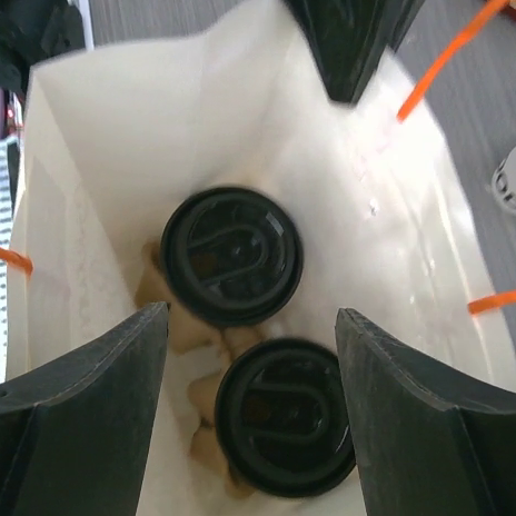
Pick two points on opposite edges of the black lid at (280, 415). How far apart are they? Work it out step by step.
True size ≈ 8.4 cm
Opposite edges: (267, 342), (295, 497)
Size in pixels = √((295 − 267)² + (497 − 342)²) = 158 px
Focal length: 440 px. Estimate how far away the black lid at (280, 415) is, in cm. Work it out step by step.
Distance from the camera = focal length × true size ÷ size in pixels = 440 × 8.4 ÷ 158 = 23.4 cm
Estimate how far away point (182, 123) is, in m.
0.215
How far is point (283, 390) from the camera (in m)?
0.251
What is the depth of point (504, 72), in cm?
44.9
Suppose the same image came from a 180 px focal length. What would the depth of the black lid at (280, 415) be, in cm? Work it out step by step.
Distance from the camera = focal length × true size ÷ size in pixels = 180 × 8.4 ÷ 158 = 9.6 cm
